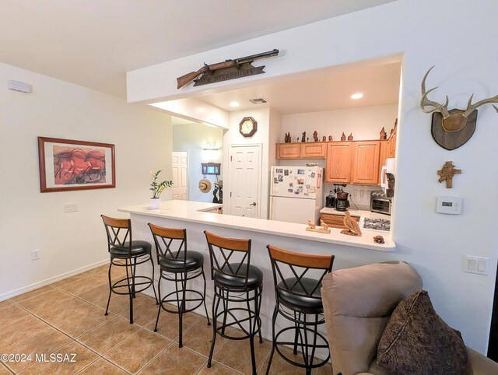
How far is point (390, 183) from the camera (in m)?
2.096
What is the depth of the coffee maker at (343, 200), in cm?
418.0
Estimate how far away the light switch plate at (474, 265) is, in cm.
149.1
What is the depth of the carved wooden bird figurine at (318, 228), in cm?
201.2
